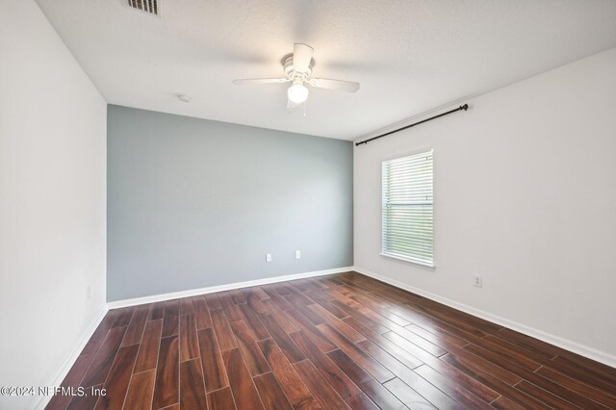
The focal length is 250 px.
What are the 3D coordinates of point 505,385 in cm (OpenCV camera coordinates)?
(132, 120, 164)

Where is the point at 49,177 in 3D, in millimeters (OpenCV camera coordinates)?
(-1672, -178, 1593)

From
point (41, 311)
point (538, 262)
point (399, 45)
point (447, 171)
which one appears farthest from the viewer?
point (447, 171)

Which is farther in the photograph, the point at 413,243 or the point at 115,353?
the point at 413,243

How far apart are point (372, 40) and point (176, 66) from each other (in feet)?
5.39

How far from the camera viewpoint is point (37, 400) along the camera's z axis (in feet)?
4.59

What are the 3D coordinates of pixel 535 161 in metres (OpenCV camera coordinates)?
(2.09, -0.40, 2.26)

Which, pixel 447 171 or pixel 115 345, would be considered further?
pixel 447 171

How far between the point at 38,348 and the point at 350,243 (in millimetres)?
3938

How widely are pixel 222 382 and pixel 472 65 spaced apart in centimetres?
314

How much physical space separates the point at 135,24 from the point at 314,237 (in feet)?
11.0

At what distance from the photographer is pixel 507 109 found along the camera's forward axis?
2.43m

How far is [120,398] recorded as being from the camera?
152 centimetres

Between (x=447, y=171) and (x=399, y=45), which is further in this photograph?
(x=447, y=171)

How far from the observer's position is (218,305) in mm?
2963

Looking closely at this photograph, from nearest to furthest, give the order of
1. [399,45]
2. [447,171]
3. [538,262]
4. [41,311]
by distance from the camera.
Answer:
[41,311], [399,45], [538,262], [447,171]

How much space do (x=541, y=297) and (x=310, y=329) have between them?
2.12 meters

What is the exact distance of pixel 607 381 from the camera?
167cm

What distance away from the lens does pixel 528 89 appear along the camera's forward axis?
2.29 metres

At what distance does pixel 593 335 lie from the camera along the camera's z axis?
1926 millimetres

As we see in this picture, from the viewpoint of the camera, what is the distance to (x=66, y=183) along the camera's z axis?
6.04ft

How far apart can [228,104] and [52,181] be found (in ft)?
5.91

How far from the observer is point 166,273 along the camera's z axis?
124 inches
